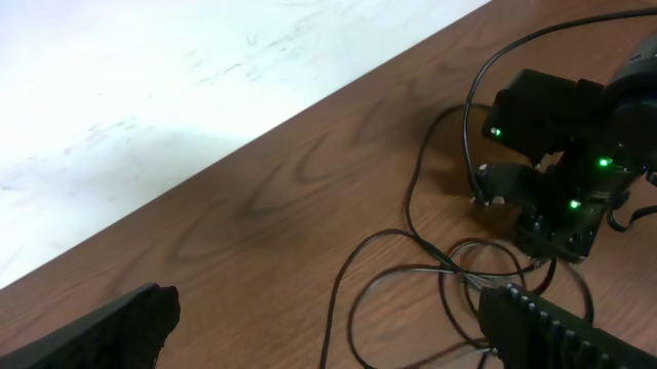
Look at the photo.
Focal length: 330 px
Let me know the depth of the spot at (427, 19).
approximately 60.8 centimeters
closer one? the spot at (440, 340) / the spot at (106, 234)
the spot at (440, 340)
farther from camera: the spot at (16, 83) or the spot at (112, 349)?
the spot at (16, 83)
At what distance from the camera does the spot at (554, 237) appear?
approximately 33.1 centimeters
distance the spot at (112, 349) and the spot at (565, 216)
approximately 36.3 centimeters
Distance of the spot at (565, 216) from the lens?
approximately 31.4 centimeters
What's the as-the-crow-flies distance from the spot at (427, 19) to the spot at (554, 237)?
approximately 45.3 centimeters
